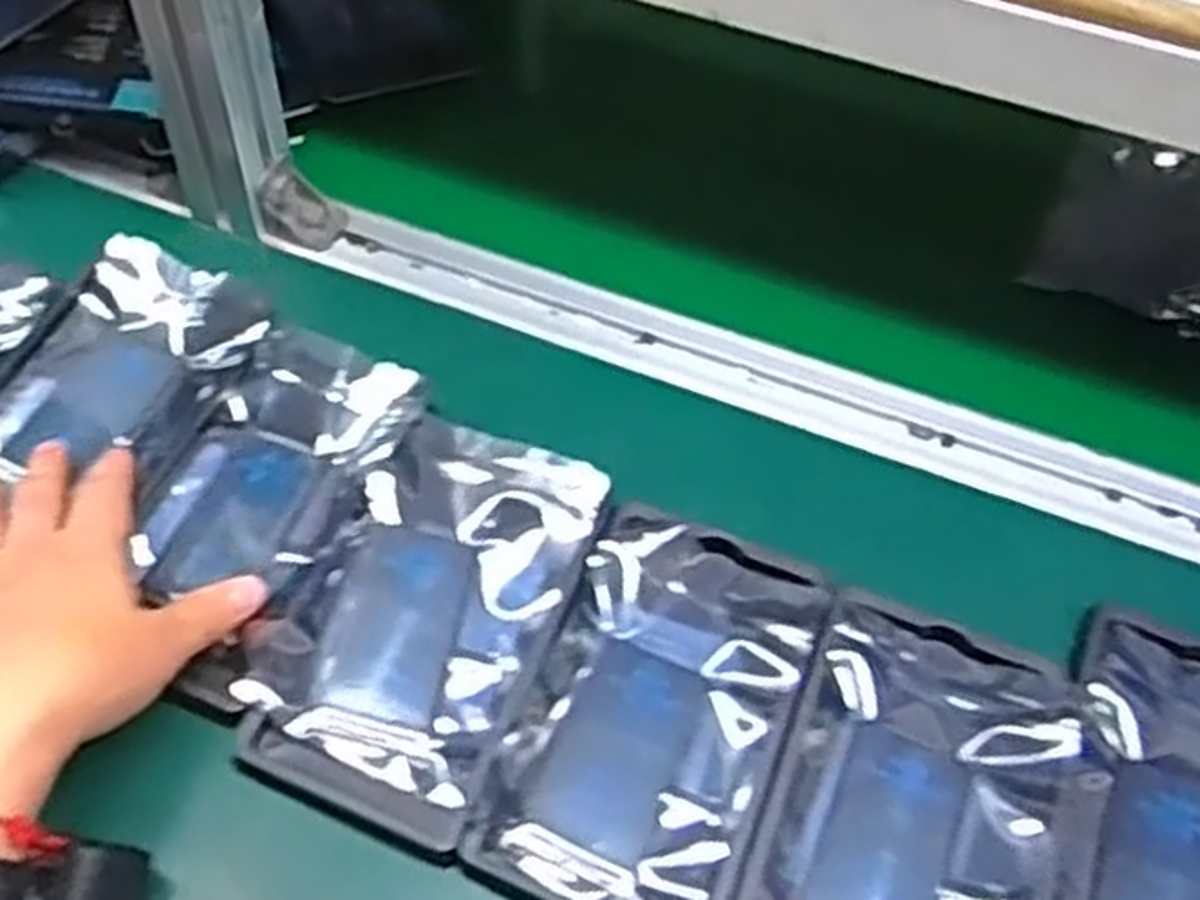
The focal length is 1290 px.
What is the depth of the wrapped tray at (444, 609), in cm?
50.7
